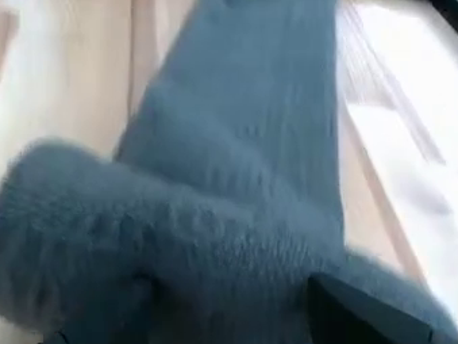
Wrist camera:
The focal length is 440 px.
Operator: I want to touch the towel at pixel (208, 286). How should I move, in my own frame? (in mm) Format: JSON Positive means right and up and forward.
Robot: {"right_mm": -7, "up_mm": 3, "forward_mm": -2}
